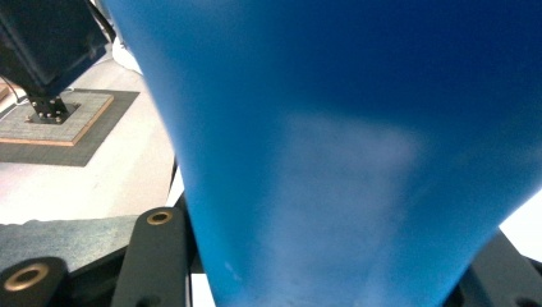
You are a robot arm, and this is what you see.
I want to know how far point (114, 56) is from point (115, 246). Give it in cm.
201
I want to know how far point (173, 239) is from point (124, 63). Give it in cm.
211
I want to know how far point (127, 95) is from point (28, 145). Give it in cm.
52
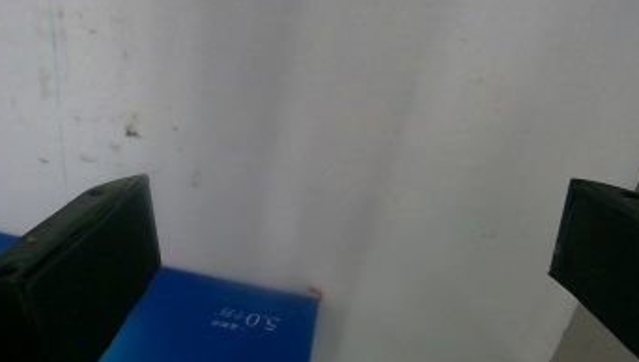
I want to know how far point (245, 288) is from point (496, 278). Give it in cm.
14
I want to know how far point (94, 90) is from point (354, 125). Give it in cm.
13
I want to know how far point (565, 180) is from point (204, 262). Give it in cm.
20
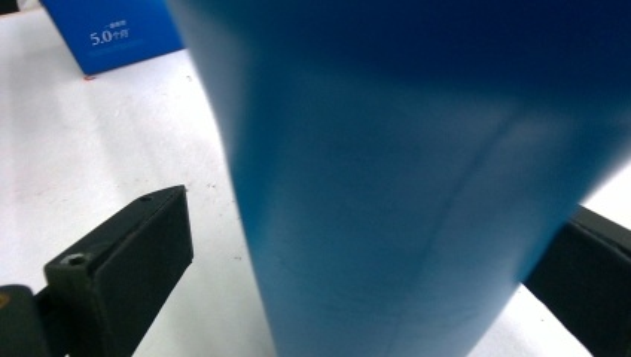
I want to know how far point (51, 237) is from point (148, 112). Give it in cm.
12
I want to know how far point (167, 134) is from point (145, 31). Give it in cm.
13
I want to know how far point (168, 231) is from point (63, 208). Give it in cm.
16
